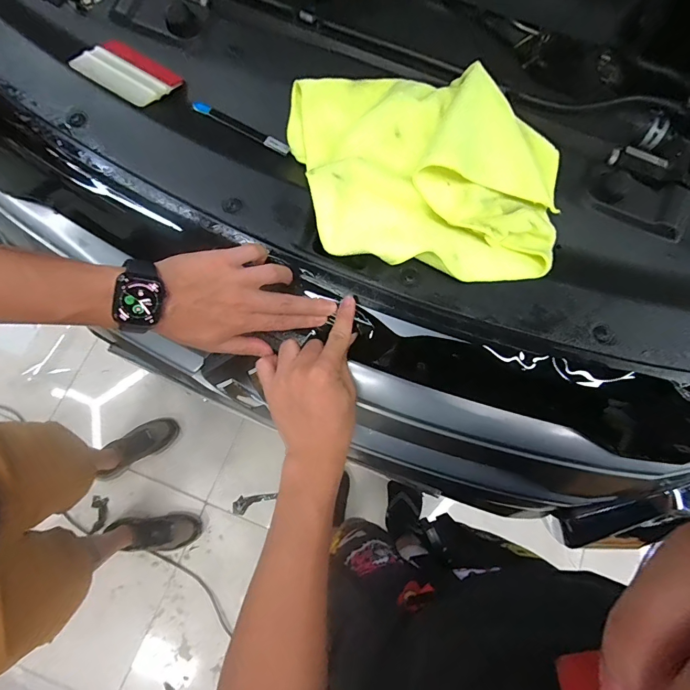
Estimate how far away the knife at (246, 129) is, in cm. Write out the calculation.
Edge pixels: (192, 103), (289, 152)
Physical span across the view ≈ 12.8 cm
Span in the image = √((289 − 192)² + (152 − 103)²) = 109 px
Focal length ≈ 410 px
Depth = focal length × physical span / span in the image = 410 × 12.8 / 109 = 48.1 cm
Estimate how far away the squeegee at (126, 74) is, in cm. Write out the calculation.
Edge pixels: (68, 62), (183, 84)
Physical span across the view ≈ 13.7 cm
Span in the image = √((183 − 68)² + (84 − 62)²) = 117 px
Depth = focal length × physical span / span in the image = 410 × 13.7 / 117 = 48.0 cm
